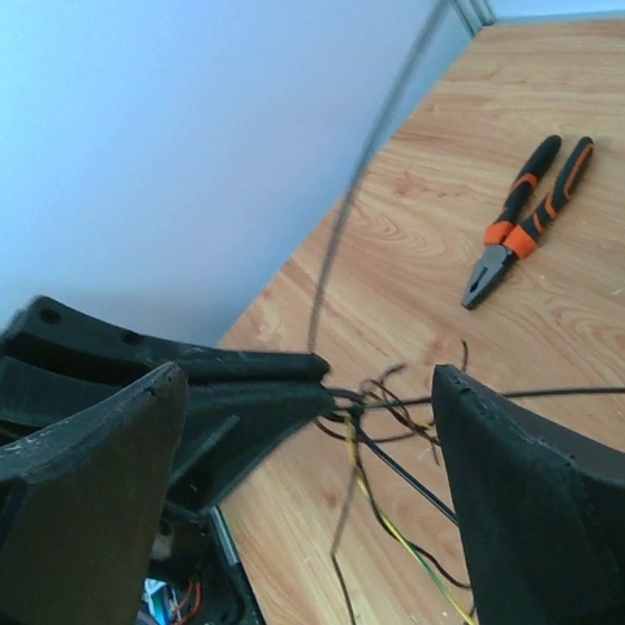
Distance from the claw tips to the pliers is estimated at 38.2 centimetres.
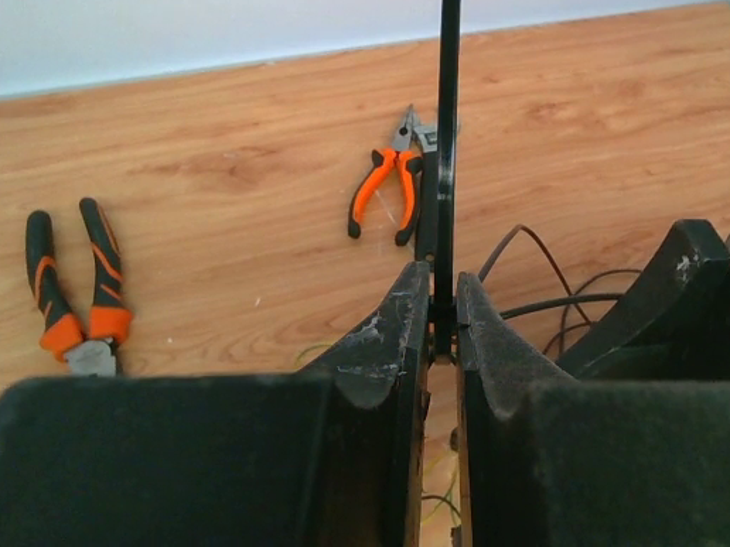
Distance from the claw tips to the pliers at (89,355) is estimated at 32.3 centimetres.
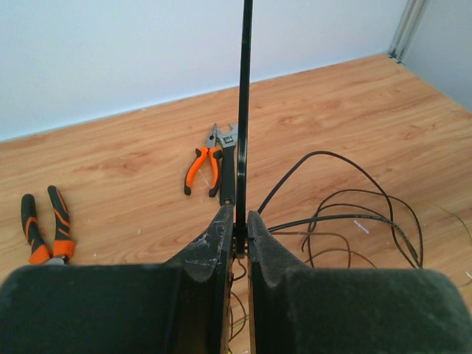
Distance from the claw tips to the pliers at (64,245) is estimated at 33.9 centimetres.
